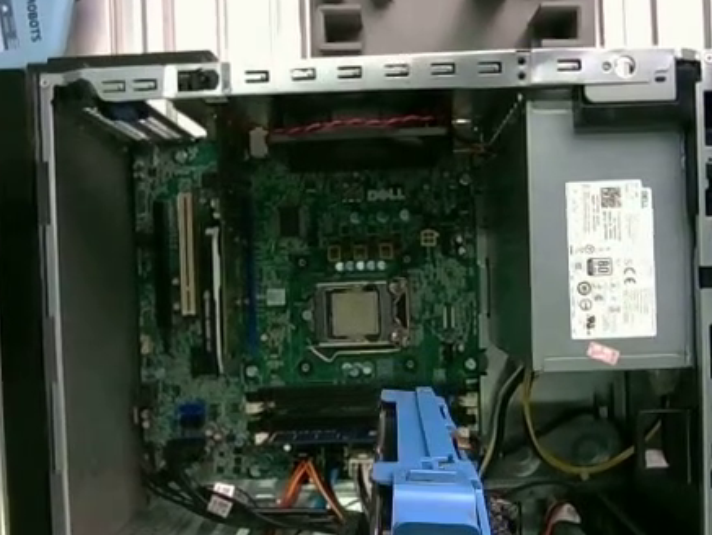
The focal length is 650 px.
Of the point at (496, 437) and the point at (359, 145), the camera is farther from the point at (496, 437).
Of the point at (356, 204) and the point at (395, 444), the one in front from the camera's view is the point at (395, 444).
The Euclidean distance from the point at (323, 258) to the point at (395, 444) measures 0.279 m.
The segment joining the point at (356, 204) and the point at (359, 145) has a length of 0.117 m.
